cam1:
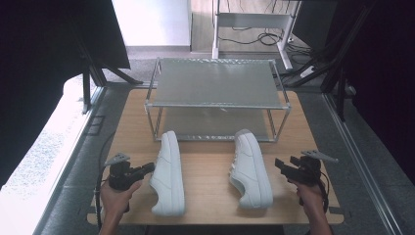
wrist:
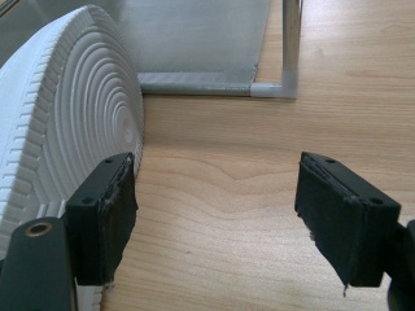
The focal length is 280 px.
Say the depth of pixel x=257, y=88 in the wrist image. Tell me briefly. The camera is 227mm from pixel x=257, y=88 in the wrist image.
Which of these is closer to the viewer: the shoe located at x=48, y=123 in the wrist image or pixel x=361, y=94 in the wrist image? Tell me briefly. The shoe located at x=48, y=123 in the wrist image.
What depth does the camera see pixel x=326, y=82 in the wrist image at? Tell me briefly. Estimated at 228mm.
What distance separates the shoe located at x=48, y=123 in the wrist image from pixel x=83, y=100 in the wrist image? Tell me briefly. Around 30mm, point to point.
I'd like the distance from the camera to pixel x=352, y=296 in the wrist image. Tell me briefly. I'd say 143mm.
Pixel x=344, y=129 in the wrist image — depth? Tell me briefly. 200mm.
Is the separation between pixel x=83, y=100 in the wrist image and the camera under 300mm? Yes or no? yes
